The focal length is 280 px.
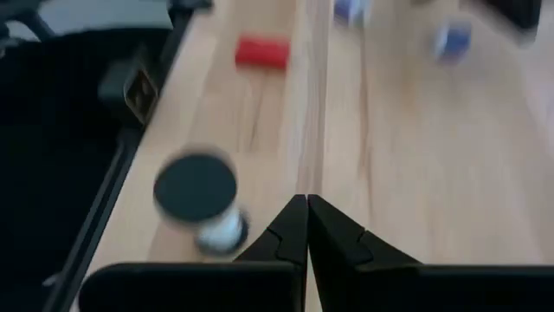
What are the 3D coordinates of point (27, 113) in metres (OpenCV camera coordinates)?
(-0.278, -0.049, 0.307)

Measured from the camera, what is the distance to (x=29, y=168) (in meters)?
0.271

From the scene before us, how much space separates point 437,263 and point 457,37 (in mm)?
266

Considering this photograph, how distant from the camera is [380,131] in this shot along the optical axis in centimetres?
30.2

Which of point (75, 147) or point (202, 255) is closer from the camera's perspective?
point (202, 255)

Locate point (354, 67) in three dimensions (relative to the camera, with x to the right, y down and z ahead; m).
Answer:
(0.095, -0.112, 0.349)

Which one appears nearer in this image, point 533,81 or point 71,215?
point 71,215

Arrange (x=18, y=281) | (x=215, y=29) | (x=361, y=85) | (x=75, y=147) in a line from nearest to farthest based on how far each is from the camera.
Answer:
1. (x=18, y=281)
2. (x=75, y=147)
3. (x=361, y=85)
4. (x=215, y=29)

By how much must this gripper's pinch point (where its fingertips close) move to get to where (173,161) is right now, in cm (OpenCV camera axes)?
(-7.4, -1.6, 6.1)

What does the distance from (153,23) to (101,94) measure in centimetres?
18.3

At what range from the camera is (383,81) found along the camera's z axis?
1.107 ft

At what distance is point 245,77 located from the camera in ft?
1.103

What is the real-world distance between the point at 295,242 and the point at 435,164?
0.875 feet

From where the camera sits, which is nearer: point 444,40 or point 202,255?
point 202,255

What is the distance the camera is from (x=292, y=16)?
39.6 cm

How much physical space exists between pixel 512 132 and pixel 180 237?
14.21 inches

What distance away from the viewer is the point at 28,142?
0.286 metres

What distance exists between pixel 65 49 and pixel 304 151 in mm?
335

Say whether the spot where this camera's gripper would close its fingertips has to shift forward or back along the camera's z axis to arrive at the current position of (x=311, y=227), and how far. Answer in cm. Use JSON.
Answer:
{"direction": "back", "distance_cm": 2.3}

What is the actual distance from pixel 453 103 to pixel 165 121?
1.069 feet

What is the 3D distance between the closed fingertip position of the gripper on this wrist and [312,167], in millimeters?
171

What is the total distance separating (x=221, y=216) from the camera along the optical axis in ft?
0.518

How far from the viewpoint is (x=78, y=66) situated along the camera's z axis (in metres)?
0.340

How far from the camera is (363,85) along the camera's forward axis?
0.334 meters

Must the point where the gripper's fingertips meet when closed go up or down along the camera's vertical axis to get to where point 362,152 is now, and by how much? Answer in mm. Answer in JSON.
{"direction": "up", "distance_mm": 24}

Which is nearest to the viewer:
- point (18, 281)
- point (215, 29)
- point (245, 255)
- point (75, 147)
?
point (245, 255)

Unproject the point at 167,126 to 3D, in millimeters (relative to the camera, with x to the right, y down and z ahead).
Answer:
(-119, -33, 300)
